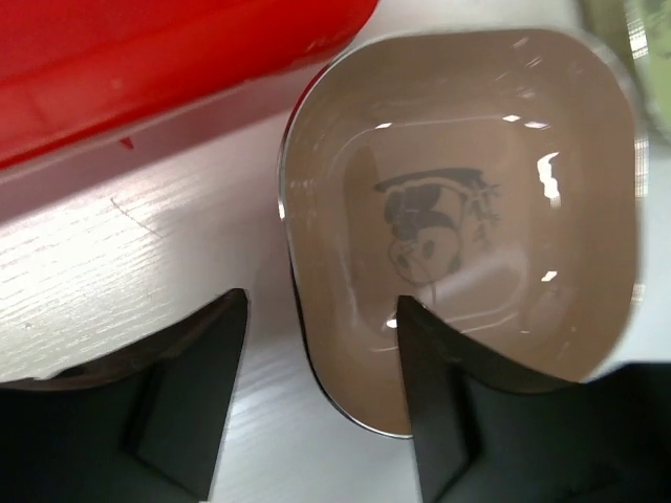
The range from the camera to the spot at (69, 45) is 133 millimeters.
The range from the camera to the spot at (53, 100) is 72 millimeters.
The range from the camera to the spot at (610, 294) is 180 millimeters.
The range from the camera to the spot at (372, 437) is 185 millimeters.
